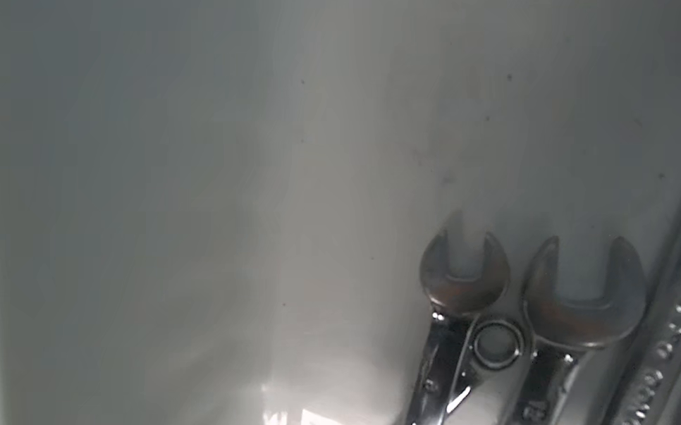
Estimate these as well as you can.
Depth reading at point (295, 180), in inches? Digits only.
=> 4.8
What's the distance from my viewpoint to point (251, 381), in inches? Digits only.
=> 5.0
distance from point (251, 381) to point (553, 1), in inches? Digits only.
=> 4.4
Next, the distance between point (538, 224) and point (295, 180). In inches, please. Digits only.
=> 2.4
Taking depth into account, what's the distance between point (479, 71) and point (498, 327), in inches? Digits only.
=> 2.2
Where along the depth axis is point (553, 1), counting from the camera, in inches? Digits only.
=> 4.1
